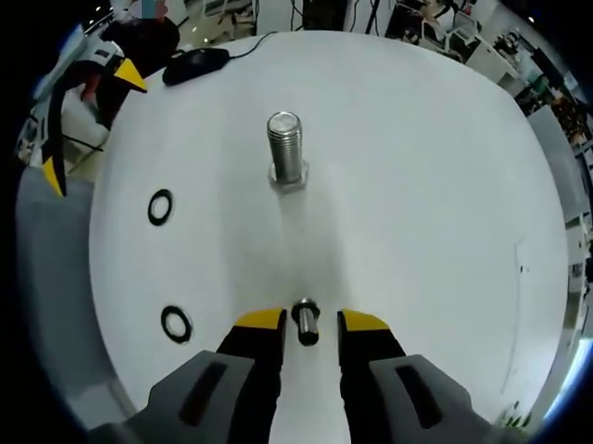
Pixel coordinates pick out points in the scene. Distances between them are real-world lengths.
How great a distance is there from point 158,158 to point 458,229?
32.2cm

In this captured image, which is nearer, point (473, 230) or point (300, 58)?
point (473, 230)

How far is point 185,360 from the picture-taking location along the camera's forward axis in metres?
0.123

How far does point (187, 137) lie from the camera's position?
6.59 inches

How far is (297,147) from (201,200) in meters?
0.099

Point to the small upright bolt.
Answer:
(305,320)

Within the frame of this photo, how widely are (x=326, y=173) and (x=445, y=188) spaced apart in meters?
0.126

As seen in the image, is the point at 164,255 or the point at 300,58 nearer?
the point at 164,255

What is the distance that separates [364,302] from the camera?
13.9cm

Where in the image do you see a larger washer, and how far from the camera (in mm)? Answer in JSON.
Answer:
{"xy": [159, 207], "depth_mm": 151}

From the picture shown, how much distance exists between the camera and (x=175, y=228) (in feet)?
0.485

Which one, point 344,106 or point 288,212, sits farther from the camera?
point 344,106

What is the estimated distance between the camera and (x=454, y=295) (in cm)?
13.9

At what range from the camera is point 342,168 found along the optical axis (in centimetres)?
16.1

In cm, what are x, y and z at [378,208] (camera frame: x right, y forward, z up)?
(6.2, 15.4, 1.5)

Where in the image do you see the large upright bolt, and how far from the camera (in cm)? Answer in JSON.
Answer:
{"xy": [285, 146], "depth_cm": 10.3}

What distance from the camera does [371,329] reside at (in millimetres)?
82

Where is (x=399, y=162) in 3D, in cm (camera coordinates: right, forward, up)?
(9.2, 16.5, 6.1)

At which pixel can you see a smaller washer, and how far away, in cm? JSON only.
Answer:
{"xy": [176, 324], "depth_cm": 13.0}

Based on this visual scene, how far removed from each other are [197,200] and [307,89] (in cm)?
16.6

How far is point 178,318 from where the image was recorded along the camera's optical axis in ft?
0.431
